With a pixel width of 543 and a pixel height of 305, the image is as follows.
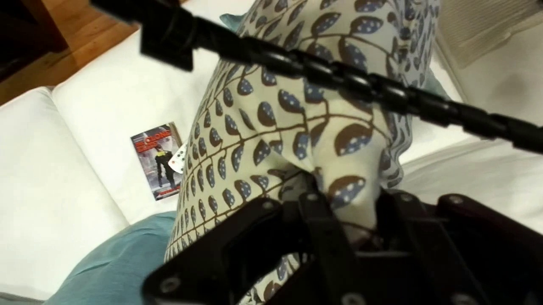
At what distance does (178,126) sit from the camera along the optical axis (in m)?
0.794

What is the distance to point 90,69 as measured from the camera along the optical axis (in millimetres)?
803

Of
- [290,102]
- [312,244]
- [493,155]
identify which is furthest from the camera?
[493,155]

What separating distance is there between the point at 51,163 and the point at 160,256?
43.7 centimetres

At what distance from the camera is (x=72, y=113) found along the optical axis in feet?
2.684

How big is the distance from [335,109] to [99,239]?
89.9 cm

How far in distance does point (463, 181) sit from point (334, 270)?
0.595 metres

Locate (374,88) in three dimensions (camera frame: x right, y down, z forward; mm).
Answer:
(42, -27, 131)

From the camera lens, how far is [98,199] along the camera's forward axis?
83.3 centimetres

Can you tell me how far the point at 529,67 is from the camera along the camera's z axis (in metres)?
0.633

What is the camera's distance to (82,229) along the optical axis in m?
0.840

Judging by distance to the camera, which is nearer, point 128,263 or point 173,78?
point 128,263

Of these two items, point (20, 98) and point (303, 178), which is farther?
point (20, 98)

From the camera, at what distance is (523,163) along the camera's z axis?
0.549 meters

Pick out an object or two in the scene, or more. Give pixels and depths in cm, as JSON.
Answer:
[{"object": "brown pillow", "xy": [272, 129], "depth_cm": 15.3}]

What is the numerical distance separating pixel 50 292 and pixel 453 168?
1058mm

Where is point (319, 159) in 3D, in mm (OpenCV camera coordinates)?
(19, 3, 132)

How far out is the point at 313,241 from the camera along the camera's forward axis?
3.69 inches
